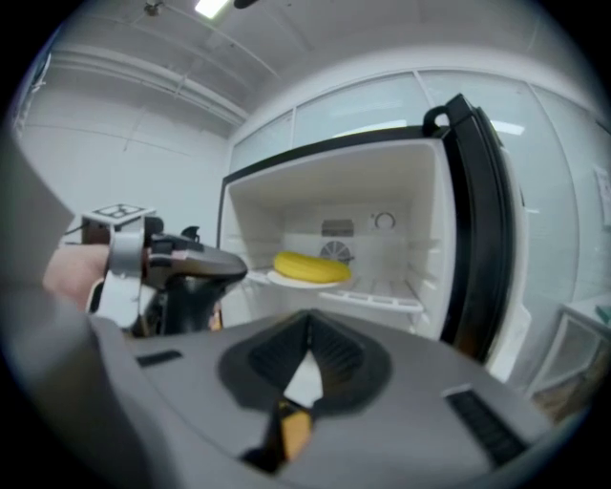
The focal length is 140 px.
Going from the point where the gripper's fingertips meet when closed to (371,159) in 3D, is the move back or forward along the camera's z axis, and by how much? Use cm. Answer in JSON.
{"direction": "forward", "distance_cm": 4.8}

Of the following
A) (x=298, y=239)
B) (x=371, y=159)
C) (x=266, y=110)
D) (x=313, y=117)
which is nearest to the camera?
(x=371, y=159)

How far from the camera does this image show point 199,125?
1405 mm

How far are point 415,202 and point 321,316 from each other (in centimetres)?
23.3

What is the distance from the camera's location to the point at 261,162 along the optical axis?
22.1cm

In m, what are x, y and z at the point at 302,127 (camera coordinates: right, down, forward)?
(-0.049, -0.949, 1.014)

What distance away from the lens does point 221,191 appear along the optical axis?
0.283 metres

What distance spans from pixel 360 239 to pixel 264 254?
0.819 feet

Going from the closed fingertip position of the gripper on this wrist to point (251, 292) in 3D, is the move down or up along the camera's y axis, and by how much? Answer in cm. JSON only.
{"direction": "down", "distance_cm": 7.7}

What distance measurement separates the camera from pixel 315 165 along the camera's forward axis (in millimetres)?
186

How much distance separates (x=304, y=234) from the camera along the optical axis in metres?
0.412

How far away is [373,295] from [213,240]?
1.962 m

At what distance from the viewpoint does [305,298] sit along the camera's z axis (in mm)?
398

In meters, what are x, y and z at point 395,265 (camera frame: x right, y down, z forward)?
(0.198, 0.053, 0.294)

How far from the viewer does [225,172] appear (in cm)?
169.0

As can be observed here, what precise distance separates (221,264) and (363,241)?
0.301 m

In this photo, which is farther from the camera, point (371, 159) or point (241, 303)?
point (241, 303)

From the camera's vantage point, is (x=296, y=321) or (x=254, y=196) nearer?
(x=296, y=321)

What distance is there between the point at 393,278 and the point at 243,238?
35.7 cm

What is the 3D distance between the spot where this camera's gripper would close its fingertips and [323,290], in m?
0.110

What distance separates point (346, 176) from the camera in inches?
8.03

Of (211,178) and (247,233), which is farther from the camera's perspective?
(211,178)

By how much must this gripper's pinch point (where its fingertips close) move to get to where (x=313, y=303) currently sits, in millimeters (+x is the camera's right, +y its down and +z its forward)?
(23, 119, 277)

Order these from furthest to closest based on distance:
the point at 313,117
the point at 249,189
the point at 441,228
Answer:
the point at 313,117
the point at 249,189
the point at 441,228

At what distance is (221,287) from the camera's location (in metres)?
0.145

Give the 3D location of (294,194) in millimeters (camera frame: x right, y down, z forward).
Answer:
(-29, -100, 296)

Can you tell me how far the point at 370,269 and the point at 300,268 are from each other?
180mm
